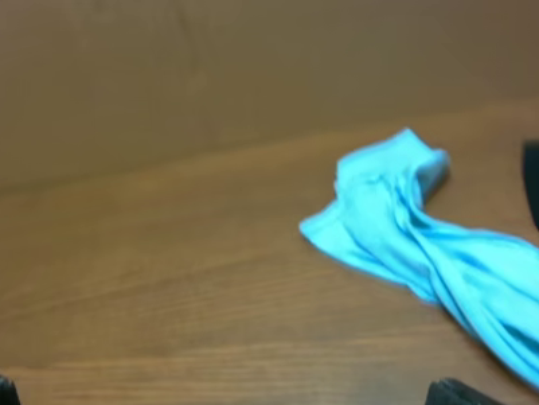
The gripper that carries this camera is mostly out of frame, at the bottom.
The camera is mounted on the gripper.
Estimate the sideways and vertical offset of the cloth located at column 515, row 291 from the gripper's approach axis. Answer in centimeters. 24.2 centimeters right and 11.6 centimeters down
